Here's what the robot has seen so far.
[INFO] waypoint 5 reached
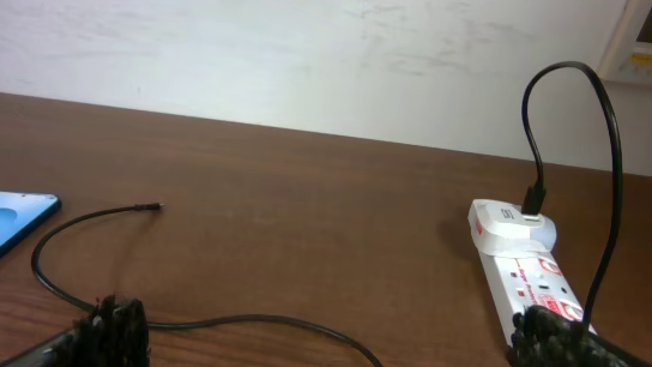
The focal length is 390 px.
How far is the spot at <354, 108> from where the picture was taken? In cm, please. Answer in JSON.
{"result_cm": 60.7}
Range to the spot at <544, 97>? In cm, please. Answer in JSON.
{"result_cm": 56.8}
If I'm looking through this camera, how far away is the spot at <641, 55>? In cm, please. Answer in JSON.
{"result_cm": 51.4}
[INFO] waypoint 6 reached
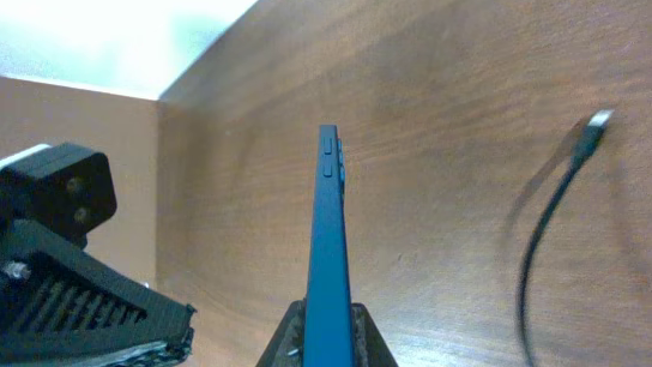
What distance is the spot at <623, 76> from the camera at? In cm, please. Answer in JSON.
{"result_cm": 19.2}
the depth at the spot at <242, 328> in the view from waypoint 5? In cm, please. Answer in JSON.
{"result_cm": 29.6}
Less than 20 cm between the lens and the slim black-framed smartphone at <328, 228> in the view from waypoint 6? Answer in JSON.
{"result": true}
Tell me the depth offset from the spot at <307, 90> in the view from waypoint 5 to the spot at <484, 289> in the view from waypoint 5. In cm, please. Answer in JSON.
{"result_cm": -24.6}
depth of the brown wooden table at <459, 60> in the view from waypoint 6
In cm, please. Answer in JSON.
{"result_cm": 27.0}
